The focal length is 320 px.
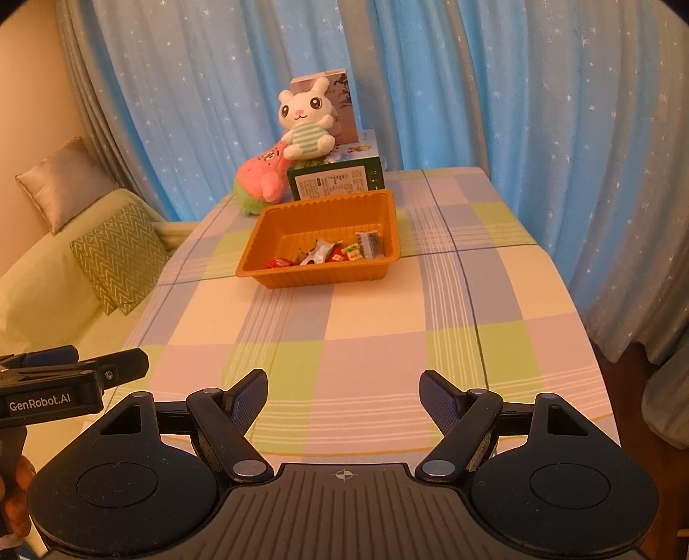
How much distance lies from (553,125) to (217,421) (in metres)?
0.986

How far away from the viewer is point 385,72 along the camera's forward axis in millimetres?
710

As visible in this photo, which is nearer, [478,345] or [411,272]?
[478,345]

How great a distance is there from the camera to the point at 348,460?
0.334m

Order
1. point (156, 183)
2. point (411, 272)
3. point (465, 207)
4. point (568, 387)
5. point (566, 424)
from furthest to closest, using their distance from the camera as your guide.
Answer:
point (156, 183) → point (465, 207) → point (411, 272) → point (568, 387) → point (566, 424)

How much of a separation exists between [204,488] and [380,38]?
94.1 centimetres

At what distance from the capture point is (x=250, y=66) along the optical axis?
0.828 m

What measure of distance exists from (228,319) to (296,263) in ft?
0.540

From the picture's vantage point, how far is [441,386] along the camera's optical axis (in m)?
0.106

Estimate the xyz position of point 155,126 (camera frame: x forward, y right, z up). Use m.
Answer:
(1.134, -0.855, 0.782)

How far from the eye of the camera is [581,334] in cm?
37.5

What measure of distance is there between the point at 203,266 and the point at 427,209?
51.8 centimetres

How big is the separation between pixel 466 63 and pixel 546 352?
70.4 centimetres

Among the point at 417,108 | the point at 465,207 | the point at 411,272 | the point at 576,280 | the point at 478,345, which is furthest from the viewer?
the point at 576,280

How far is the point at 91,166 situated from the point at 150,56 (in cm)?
66.7

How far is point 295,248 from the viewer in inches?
25.66

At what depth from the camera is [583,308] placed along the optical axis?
1087 mm

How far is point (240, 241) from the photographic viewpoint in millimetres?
728

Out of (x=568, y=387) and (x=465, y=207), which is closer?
(x=568, y=387)

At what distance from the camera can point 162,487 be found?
0.151 feet

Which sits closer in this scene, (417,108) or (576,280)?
(417,108)

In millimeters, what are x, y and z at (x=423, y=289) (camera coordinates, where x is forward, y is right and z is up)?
(511, 129, 14)

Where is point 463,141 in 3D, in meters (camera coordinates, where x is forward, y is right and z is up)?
(0.822, 0.354, 0.457)
